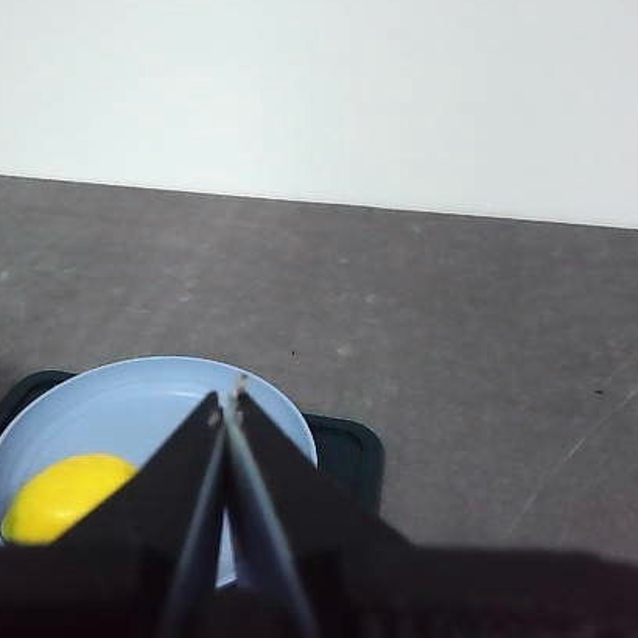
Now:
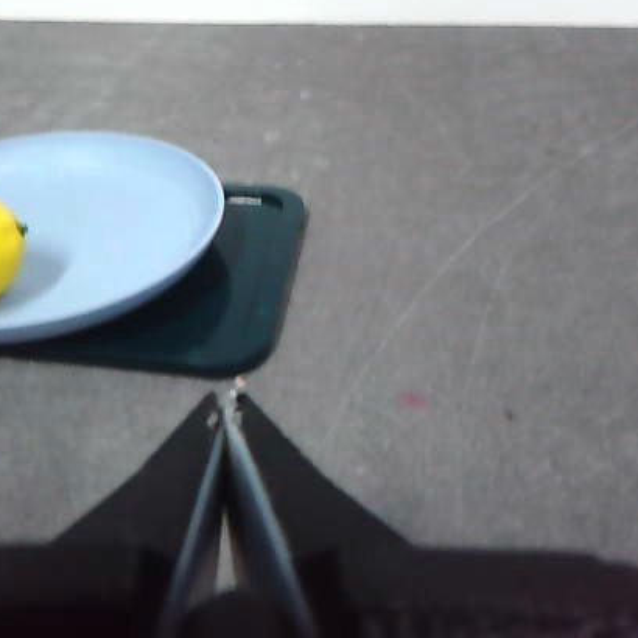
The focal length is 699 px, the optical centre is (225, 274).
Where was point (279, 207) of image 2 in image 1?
[357, 444]
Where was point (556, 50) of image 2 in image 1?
[599, 259]
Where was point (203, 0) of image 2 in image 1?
[272, 180]
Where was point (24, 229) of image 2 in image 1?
hidden
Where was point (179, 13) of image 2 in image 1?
[250, 188]
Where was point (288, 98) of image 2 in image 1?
[356, 303]
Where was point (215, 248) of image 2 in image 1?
hidden
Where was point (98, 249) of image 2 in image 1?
hidden
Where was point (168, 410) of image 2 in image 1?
out of view
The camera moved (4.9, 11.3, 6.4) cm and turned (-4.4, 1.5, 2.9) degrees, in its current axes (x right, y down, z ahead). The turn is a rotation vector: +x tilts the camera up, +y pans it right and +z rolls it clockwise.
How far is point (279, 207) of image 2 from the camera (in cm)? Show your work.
In image 1: (357, 444)
Lens distortion: small
Corrected for the turn = (357, 444) rotated by (4.4, -1.5, -2.9) degrees = (343, 381)
Parallax in y = 381 - 207 = 174 px
Pixels from centre = 381 - 274 = 107 px
Depth = (focal length * move down - pixels from centre * move ahead) / parallax = (699 * 11.3 - 107 * 6.4) / 174 = (7898.7 - 684.8) / 174 = 7213.9 / 174 = 41.5 cm
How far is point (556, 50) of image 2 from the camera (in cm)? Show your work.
In image 1: (599, 259)
Lens distortion: small
Corrected for the turn = (599, 259) rotated by (4.4, -1.5, -2.9) degrees = (575, 187)
Parallax in y = 187 - 50 = 137 px
Pixels from centre = 187 - 274 = -87 px
Depth = (focal length * move down - pixels from centre * move ahead) / parallax = (699 * 11.3 - (-87) * 6.4) / 137 = (7898.7 - (-556.8)) / 137 = 8455.5 / 137 = 61.7 cm
